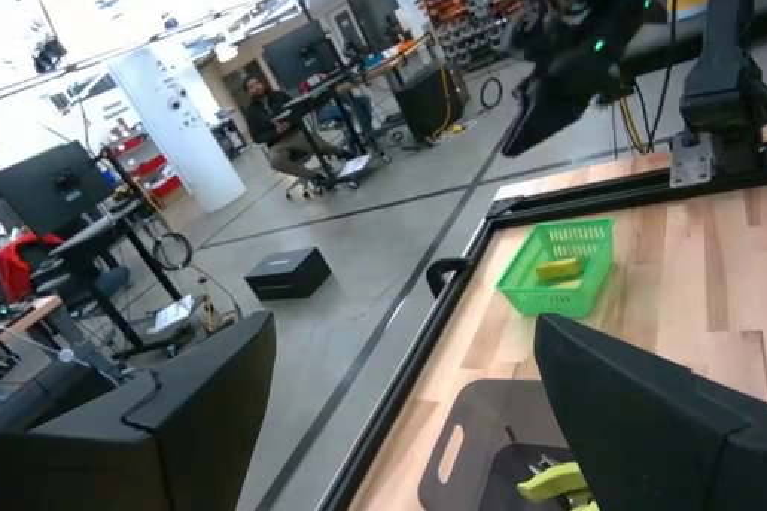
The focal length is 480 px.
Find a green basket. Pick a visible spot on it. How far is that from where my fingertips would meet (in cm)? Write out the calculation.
Where the fingertips would meet: pixel (406, 333), depth ≈ 11.0 cm
Green basket: pixel (581, 237), depth ≈ 65.5 cm
Ahead = object depth − fingertip depth = 65.5 − 11.0 = 54.5 cm
Right of the fingertips ≈ 28.9 cm
Down from the fingertips ≈ -3.5 cm
Distance = √(ahead² + right² + down²) = √(54.5² + 28.9² + (-3.5)²) = 61.8 cm
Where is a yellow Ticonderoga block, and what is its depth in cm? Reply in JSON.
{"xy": [563, 267], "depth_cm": 61.3}
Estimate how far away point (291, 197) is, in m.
4.742
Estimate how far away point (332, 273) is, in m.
3.069
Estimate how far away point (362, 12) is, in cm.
446.3
